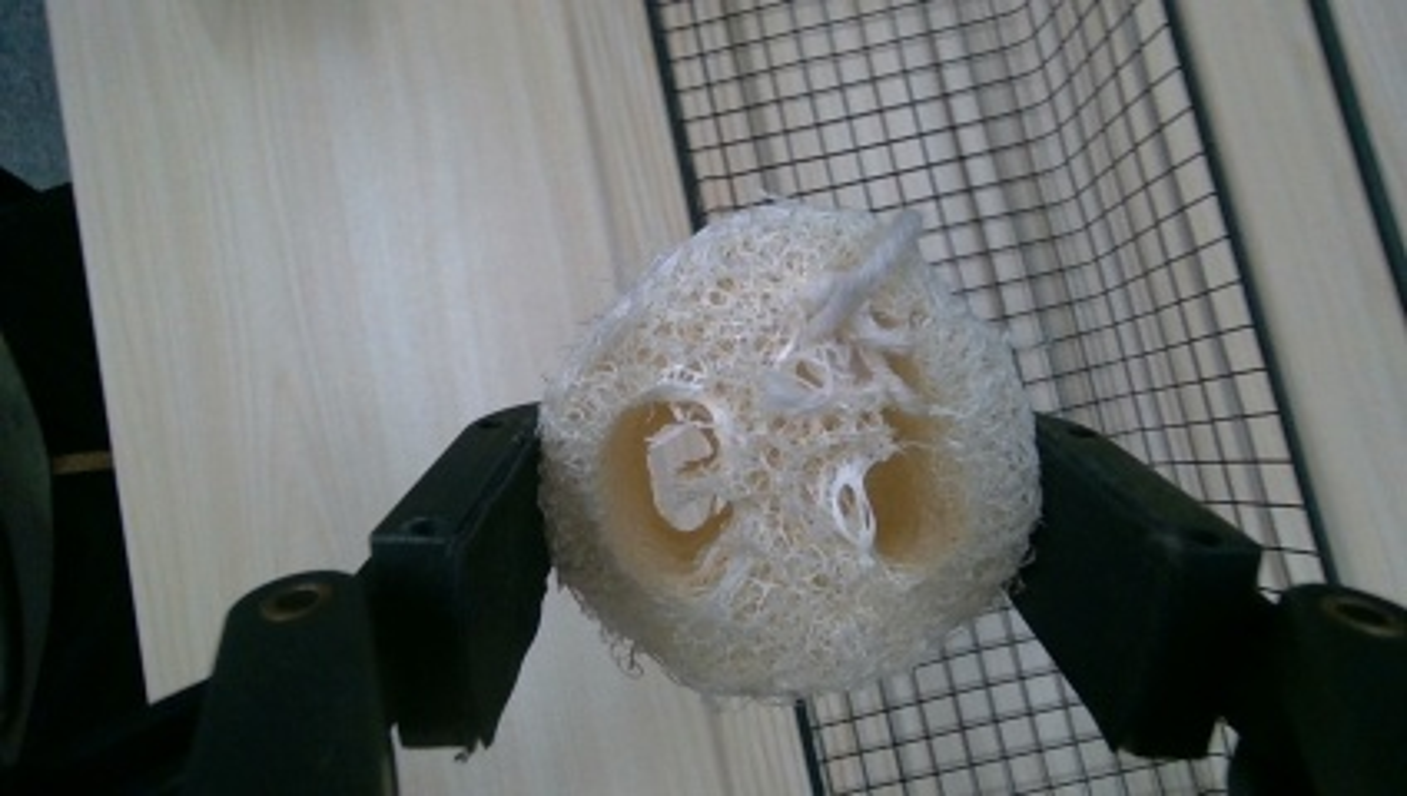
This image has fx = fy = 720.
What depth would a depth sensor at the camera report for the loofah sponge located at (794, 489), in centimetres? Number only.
7.4
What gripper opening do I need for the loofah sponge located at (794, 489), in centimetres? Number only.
5.3
